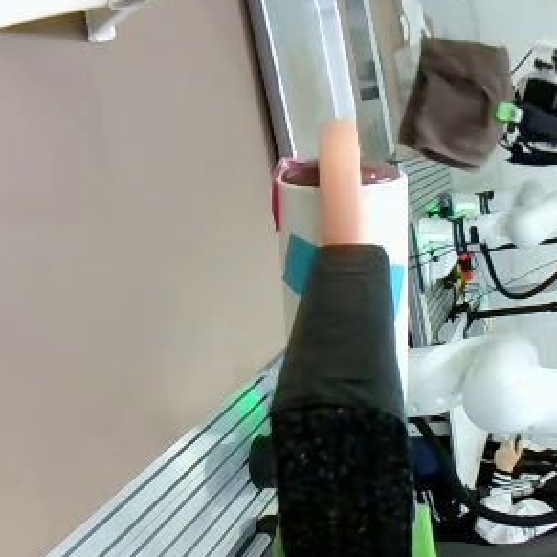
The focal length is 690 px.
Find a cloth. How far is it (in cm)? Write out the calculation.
Location: (458, 100)
Opposite edges: (410, 90), (496, 111)
Apparent span = sqrt((496 - 410)**2 + (111 - 90)**2) = 89 px
Physical span ~ 11.0 cm
Depth = focal length * physical span / apparent span = 690 * 11.0 / 89 = 85.3 cm
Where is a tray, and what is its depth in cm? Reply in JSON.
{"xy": [309, 39], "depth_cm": 91.9}
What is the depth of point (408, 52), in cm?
221.0
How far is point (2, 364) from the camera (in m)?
0.396
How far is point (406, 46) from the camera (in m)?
2.227
